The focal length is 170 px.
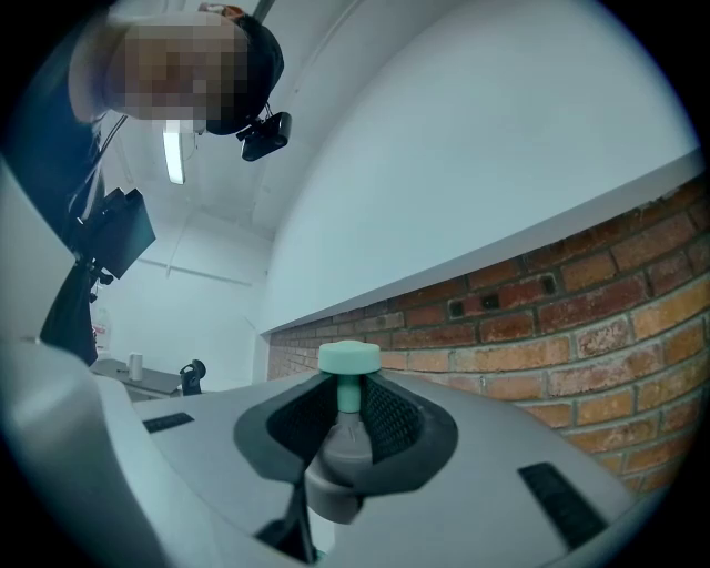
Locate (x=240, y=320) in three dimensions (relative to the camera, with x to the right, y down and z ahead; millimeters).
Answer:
(-1517, 428, 2037)

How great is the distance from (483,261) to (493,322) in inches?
5.24

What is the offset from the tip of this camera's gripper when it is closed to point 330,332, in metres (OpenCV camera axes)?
(-0.095, 0.159, 0.691)

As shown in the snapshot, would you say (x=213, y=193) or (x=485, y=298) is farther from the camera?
(x=213, y=193)

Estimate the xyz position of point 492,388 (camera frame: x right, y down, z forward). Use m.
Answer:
(0.279, 0.198, 0.243)

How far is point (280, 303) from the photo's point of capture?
3.926 ft

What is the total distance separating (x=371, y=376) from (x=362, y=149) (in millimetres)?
834

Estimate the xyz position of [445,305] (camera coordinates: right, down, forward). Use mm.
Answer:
(228, 41, 372)

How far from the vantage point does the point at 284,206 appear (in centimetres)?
217.0

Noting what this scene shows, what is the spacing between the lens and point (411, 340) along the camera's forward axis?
43.2cm

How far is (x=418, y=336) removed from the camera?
1.363ft

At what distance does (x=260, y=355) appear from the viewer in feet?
6.639

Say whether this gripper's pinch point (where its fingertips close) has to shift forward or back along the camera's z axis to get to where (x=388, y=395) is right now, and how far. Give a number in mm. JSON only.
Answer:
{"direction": "back", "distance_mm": 29}

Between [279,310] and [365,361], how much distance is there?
1.225 metres

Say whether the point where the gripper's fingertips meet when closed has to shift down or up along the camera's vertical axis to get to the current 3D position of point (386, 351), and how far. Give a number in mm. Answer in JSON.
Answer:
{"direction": "down", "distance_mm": 140}

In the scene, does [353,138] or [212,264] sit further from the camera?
[212,264]

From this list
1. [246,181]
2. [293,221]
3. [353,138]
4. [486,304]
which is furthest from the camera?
[246,181]

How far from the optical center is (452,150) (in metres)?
0.256

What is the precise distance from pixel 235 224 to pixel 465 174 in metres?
3.054

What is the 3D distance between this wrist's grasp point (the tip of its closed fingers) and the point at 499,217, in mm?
279

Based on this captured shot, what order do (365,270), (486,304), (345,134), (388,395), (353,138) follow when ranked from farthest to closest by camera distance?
1. (345,134)
2. (353,138)
3. (365,270)
4. (486,304)
5. (388,395)

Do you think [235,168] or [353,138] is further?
[235,168]

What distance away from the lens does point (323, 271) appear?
0.649 metres

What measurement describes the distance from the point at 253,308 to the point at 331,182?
206.9 cm

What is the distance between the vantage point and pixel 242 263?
2.252 metres

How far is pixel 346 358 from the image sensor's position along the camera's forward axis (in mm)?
96

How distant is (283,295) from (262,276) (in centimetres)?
154.2
